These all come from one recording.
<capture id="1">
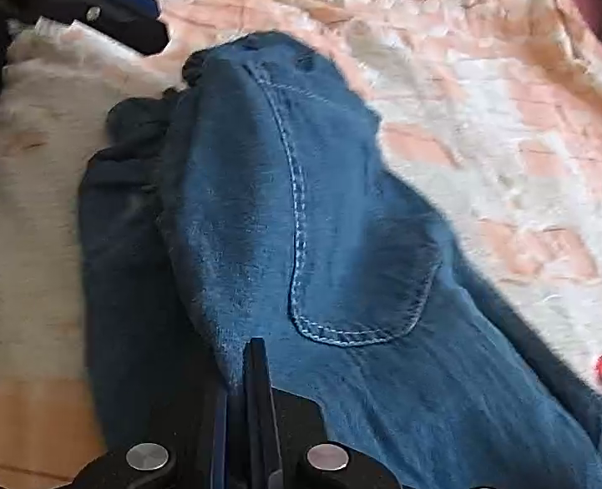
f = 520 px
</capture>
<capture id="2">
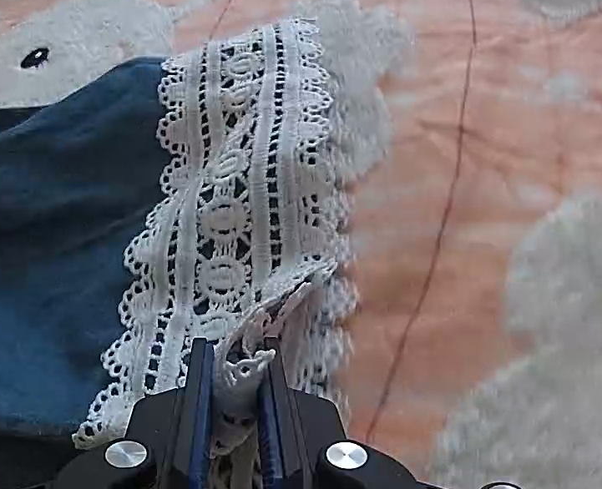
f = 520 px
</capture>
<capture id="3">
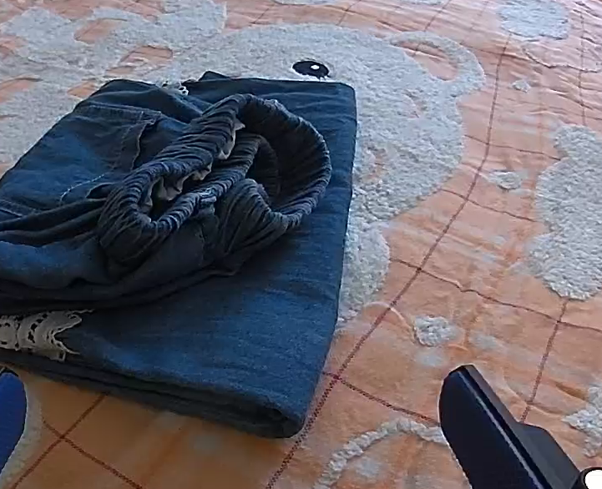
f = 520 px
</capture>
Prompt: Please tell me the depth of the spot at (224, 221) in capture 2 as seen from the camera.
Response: 6.3 in

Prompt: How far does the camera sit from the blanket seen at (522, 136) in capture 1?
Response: 16.1 in

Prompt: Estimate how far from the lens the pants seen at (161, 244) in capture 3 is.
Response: 7.8 in

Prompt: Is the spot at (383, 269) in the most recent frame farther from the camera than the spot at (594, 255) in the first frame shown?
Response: Nope

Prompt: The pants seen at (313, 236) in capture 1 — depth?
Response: 6.7 in

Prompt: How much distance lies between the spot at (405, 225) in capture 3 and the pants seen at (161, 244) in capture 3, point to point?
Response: 5.4 in

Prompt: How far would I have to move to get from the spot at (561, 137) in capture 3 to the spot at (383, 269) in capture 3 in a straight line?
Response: 8.2 in

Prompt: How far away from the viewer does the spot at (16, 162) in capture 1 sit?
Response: 8.9 in

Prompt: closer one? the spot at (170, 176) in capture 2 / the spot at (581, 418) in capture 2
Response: The spot at (581, 418) in capture 2

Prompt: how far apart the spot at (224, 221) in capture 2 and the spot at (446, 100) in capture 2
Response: 4.4 in

